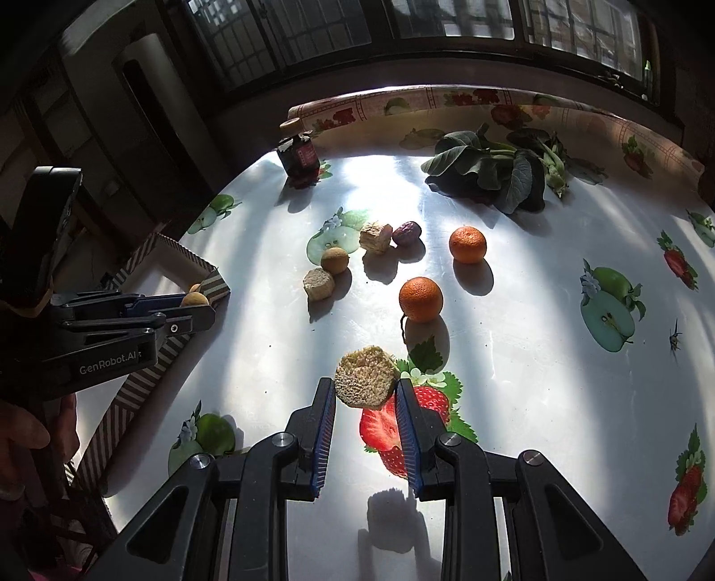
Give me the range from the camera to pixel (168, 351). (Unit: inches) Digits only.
9.0
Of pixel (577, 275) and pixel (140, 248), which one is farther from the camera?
pixel (140, 248)
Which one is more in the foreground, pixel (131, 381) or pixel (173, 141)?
pixel (131, 381)
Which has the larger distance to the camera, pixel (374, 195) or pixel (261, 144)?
pixel (261, 144)
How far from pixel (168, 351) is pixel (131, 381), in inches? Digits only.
2.1
